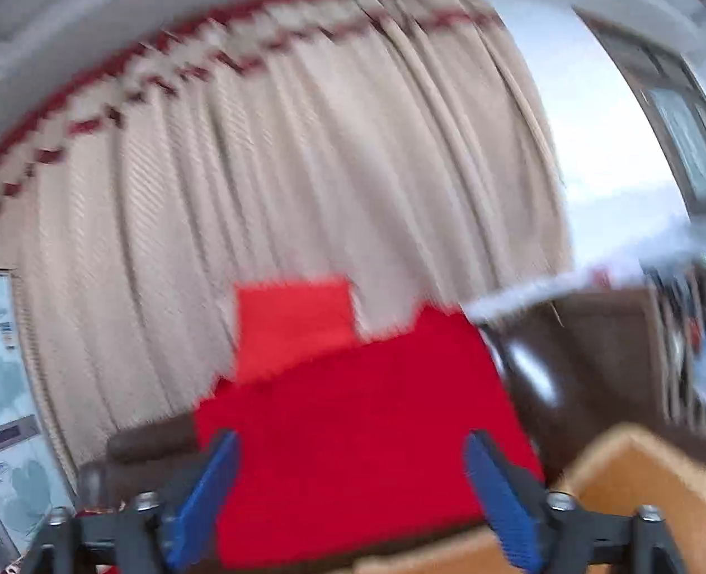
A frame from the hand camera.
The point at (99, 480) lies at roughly 90.8 cm from the camera.
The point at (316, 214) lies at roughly 129.0 cm from the camera.
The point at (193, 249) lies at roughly 115.3 cm from the camera.
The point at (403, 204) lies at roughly 120.9 cm from the camera.
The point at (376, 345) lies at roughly 97.3 cm from the camera.
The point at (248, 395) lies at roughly 95.1 cm from the camera.
